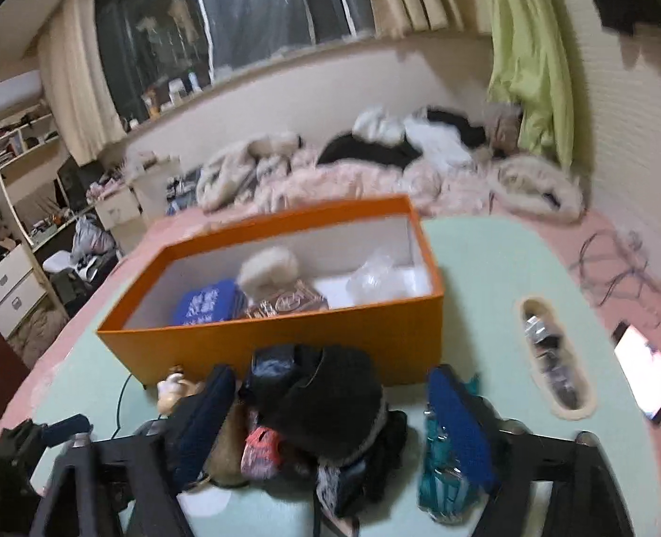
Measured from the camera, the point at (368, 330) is 13.9 cm away.
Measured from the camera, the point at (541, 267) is 21.8 cm away.
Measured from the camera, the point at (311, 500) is 11.6 cm away.
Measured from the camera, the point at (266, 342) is 14.8 cm away.
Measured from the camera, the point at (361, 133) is 100.3 cm away.
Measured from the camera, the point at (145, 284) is 22.7 cm away.
